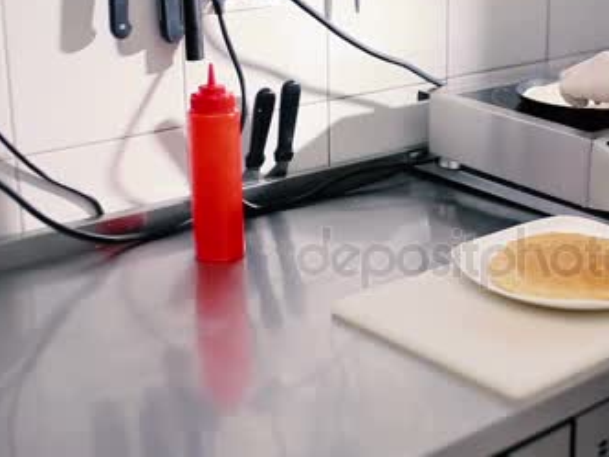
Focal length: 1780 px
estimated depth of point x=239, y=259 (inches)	93.3
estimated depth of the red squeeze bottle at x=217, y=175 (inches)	90.4
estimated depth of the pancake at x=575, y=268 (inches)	88.2
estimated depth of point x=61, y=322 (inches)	85.1
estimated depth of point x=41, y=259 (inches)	92.0
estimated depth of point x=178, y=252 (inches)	94.3
